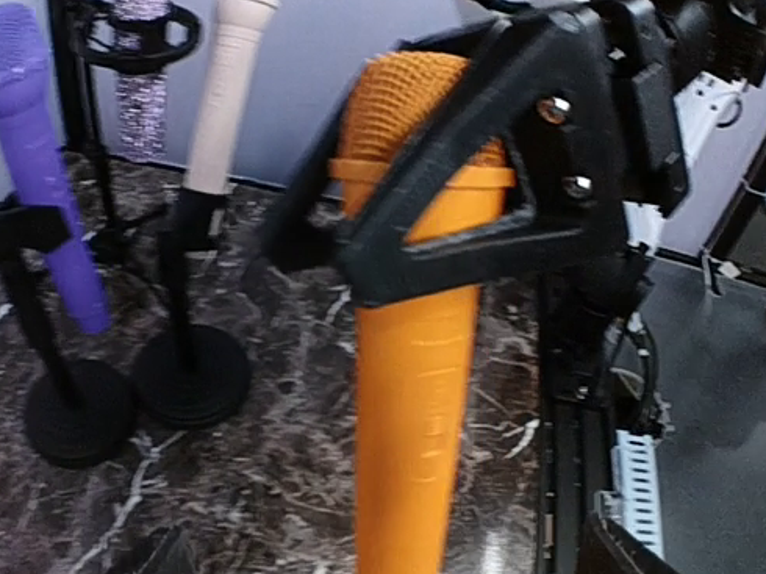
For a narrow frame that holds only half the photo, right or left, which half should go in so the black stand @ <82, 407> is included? left
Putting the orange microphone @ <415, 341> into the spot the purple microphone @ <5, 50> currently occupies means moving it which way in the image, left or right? left
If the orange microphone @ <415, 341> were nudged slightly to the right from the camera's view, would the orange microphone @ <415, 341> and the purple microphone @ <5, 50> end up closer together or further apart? further apart
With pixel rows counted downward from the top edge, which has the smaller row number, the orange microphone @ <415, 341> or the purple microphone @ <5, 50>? the purple microphone
